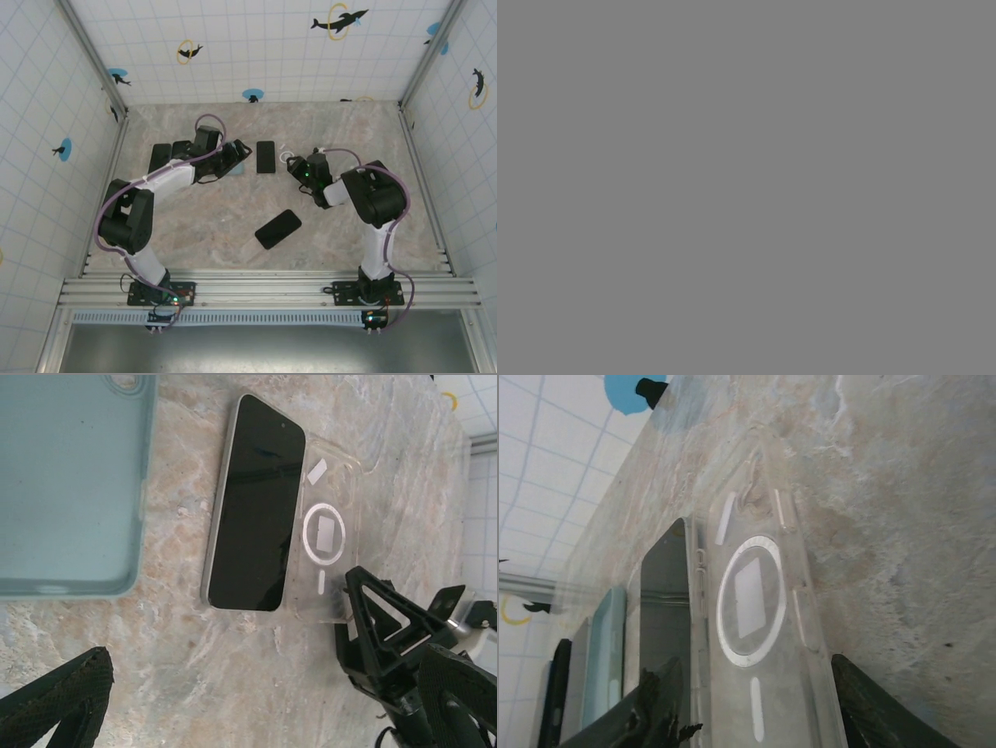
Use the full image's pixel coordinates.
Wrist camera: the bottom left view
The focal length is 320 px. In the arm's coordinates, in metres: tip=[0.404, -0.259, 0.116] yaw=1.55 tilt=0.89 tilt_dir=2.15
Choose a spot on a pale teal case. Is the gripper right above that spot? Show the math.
Pale teal case: pixel (69, 477)
Going straight down, the gripper lands at: (121, 611)
Gap right in the picture ~ -0.024 m
Gap up in the picture ~ 0.069 m
Picture right, in the arm's axes = (cos(yaw), sin(yaw)) = (cos(1.55), sin(1.55)) = (0.021, 1.000)
Picture up, in the arm's axes = (-sin(yaw), cos(yaw)) = (-1.000, 0.021)
Move = gap right * picture right + gap up * picture up = -0.024 * (0.021, 1.000) + 0.069 * (-1.000, 0.021) = (-0.070, -0.023) m
New position = tip + move = (0.404, -0.259) + (-0.070, -0.023) = (0.334, -0.282) m
Length of the move = sqrt((-0.070)**2 + (-0.023)**2) = 0.074 m
Lined up (within 0.02 m)? 0.074 >= 0.02, so no
